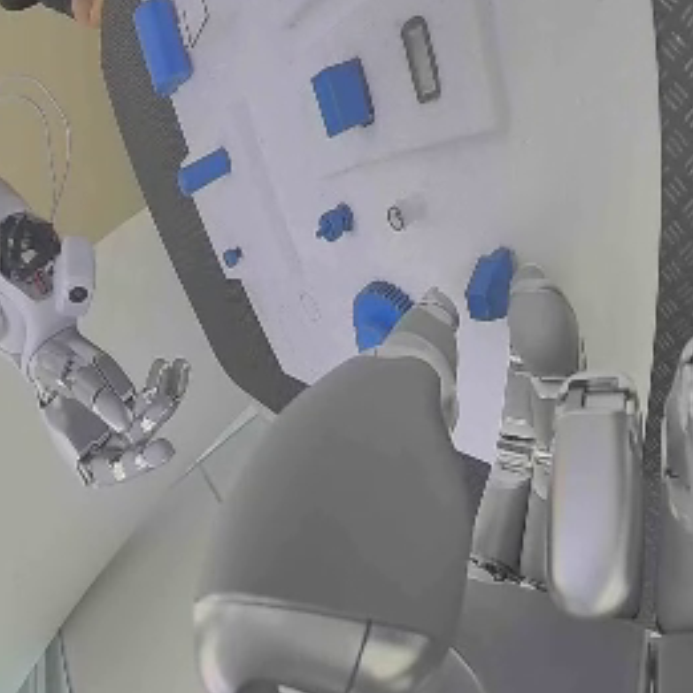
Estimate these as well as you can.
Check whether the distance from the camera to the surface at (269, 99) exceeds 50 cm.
No.
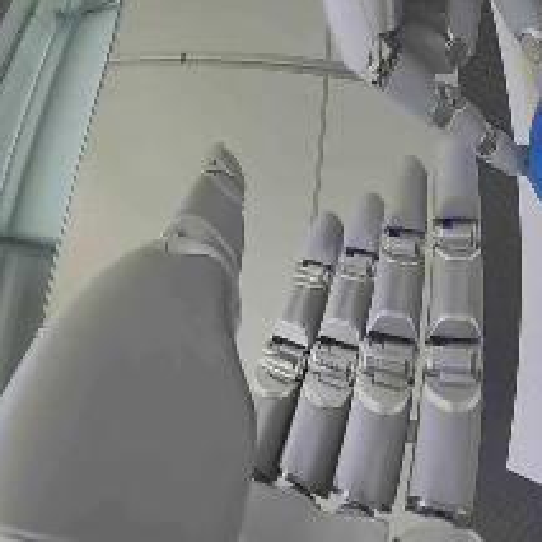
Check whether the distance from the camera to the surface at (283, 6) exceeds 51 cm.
Yes.
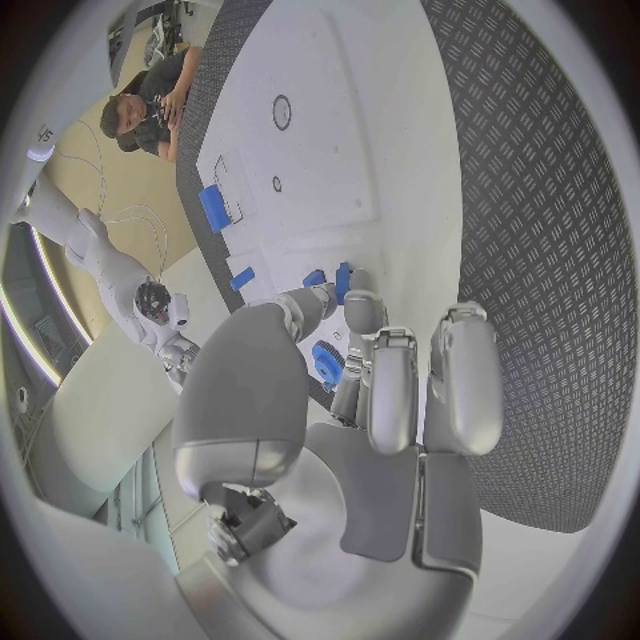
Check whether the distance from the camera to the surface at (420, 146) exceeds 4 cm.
Yes.
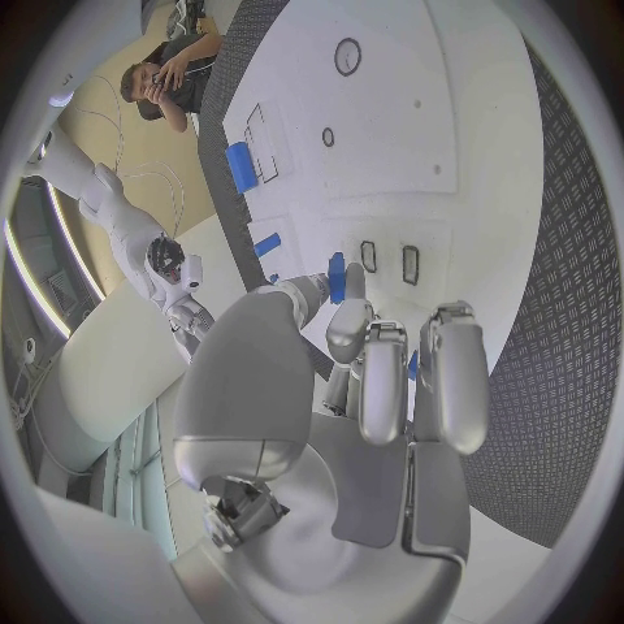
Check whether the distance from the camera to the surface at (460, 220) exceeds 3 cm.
Yes.
